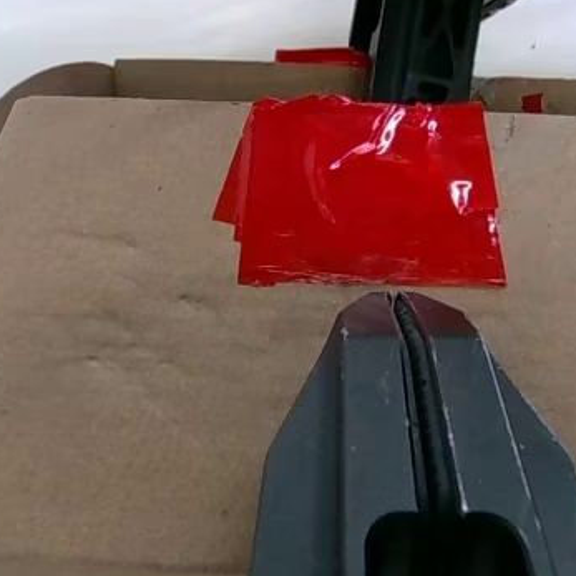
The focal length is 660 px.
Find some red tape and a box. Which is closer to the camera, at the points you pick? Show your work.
Red tape: at (342, 190), depth ≈ 11.8 cm
Box: at (52, 472), depth ≈ 8.8 cm
Depths: 8.8 < 11.8
Closer to the camera: box
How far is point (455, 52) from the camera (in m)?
0.149
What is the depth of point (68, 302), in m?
0.104
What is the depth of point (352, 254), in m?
0.112
